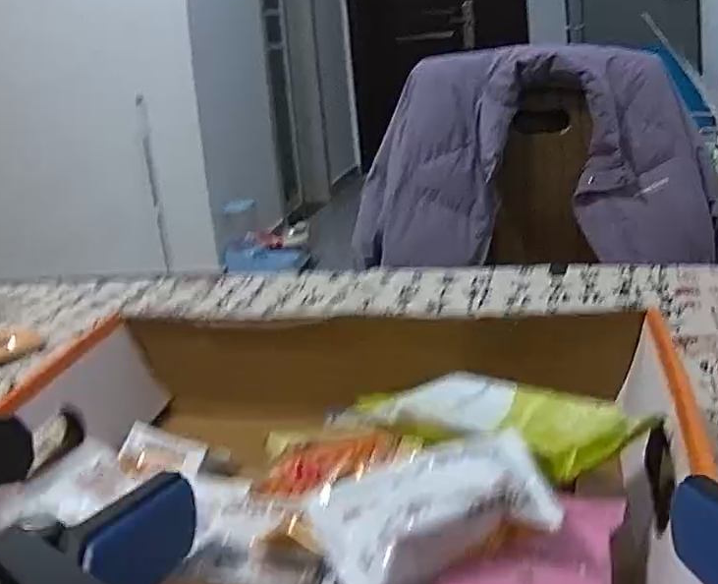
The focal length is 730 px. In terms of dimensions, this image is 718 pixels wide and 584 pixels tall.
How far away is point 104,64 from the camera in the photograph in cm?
278.8

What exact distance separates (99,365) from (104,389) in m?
0.015

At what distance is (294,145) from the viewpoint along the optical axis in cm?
395.3

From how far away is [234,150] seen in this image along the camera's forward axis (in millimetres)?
3168

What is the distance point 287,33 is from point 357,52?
95.3 centimetres

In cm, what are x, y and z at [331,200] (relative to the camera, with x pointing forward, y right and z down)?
(434.7, -16.7, -54.6)

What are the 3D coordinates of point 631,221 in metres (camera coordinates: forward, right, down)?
(1.106, 0.431, -0.114)

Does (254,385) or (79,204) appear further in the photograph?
(79,204)

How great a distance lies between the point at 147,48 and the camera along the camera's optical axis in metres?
2.738

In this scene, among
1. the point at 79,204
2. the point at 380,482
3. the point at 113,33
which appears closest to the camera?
the point at 380,482

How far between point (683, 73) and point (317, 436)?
2.450 m

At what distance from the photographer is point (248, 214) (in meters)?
3.245

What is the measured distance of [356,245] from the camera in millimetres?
1330

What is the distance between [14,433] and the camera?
0.191 metres

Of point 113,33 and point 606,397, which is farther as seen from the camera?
point 113,33

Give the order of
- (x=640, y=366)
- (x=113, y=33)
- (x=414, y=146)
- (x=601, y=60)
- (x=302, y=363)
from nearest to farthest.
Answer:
(x=640, y=366) → (x=302, y=363) → (x=601, y=60) → (x=414, y=146) → (x=113, y=33)

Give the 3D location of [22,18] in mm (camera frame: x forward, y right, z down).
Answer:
(2783, -1486, -1178)

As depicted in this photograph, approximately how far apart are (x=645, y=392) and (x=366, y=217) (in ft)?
3.238

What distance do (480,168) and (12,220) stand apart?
2655 mm

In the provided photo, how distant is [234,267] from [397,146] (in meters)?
1.873

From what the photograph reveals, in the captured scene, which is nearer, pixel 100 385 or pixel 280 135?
pixel 100 385

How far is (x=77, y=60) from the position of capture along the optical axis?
2803mm

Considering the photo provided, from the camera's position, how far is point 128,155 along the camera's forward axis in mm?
2905
